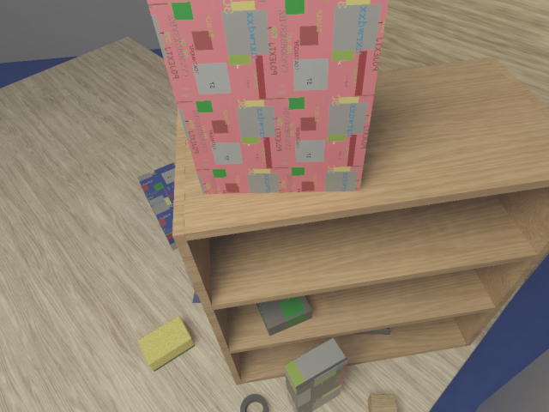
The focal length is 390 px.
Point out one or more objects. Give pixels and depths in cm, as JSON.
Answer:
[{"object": "box", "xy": [316, 377], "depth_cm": 57.6}, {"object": "sponge", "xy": [165, 343], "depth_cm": 76.6}]

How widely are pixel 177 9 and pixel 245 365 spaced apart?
2.160 ft

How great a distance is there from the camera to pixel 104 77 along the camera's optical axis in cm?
153.9

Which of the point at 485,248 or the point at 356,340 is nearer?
the point at 485,248

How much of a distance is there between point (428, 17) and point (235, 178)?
770mm

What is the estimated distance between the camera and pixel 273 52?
0.299 meters

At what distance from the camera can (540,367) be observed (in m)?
0.869

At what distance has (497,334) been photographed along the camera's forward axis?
4.743 feet

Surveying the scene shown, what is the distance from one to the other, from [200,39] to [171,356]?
0.657 metres

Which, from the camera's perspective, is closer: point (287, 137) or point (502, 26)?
point (287, 137)

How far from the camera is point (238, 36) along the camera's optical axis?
290 millimetres

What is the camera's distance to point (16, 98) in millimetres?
1477

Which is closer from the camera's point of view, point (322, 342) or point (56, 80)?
point (322, 342)

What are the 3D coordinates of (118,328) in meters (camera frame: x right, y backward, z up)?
(-0.335, -0.837, -0.263)

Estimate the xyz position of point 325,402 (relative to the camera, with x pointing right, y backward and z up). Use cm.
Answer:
(9.3, -70.7, -35.6)

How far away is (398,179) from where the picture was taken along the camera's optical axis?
42.1 cm

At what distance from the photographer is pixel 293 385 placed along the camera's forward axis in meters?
0.581

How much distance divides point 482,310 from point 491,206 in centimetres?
18.3
